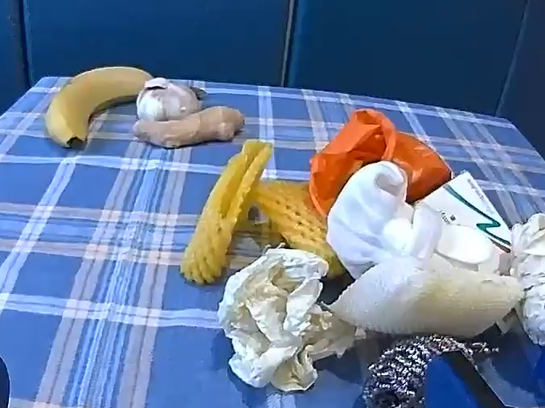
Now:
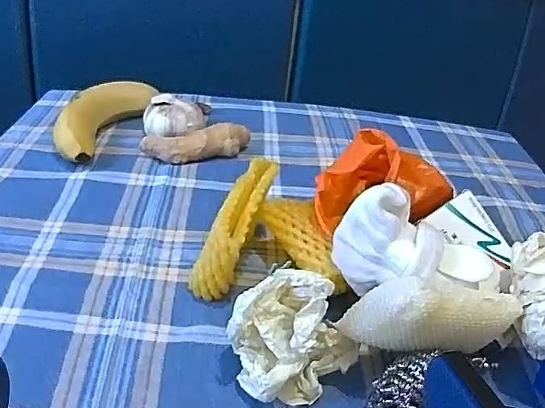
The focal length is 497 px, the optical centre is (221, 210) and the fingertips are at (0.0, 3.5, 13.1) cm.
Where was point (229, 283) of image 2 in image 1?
[221, 267]
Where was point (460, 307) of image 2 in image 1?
[459, 289]
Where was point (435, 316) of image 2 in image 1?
[433, 298]
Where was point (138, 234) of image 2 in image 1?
[130, 218]
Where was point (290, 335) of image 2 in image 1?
[283, 317]
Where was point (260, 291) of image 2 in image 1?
[251, 272]
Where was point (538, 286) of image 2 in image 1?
[540, 268]
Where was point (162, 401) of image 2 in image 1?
[152, 387]
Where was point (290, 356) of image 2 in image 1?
[284, 339]
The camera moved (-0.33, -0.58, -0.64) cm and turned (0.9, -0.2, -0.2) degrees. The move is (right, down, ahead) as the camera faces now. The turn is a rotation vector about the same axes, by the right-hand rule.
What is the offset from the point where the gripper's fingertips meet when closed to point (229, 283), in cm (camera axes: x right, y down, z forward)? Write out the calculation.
Same point in image 1: (221, 267)
Lens distortion: small
Corrected for the turn = (221, 267) rotated by (-0.9, 0.2, 0.2) degrees = (223, 275)
Parallax in y = 275 - 283 = -8 px, too small to triangulate
Depth ≈ 27.8 cm
Right of the camera = (x - centre x) × depth / focal length = (229 - 221) × 27.8 / 497 = 0.4 cm
Down from the camera = (y - centre y) × depth / focal length = (283 - 210) × 27.8 / 497 = 4.1 cm
Offset = (right, down, depth) - fingertips = (0.4, 4.1, 27.8) - (0.0, 3.5, 13.1) = (0.4, 0.6, 14.7) cm
If I closed now, would that point be between the fingertips? no
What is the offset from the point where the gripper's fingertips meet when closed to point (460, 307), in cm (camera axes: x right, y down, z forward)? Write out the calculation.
Same point in image 1: (459, 289)
Lens distortion: too large to triangulate
Depth ≈ 20.2 cm
Right of the camera ≈ 10.7 cm
Down from the camera ≈ 4.3 cm
Offset = (right, down, depth) - fingertips = (10.7, 4.3, 20.2) - (0.0, 3.5, 13.1) = (10.7, 0.8, 7.1) cm
If I closed now, would that point be between the fingertips? no
